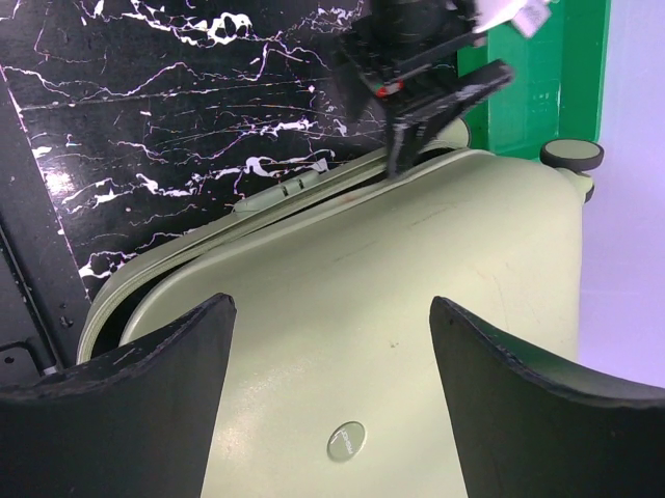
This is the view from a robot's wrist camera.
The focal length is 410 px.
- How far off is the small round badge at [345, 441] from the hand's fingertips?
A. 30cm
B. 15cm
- B. 15cm
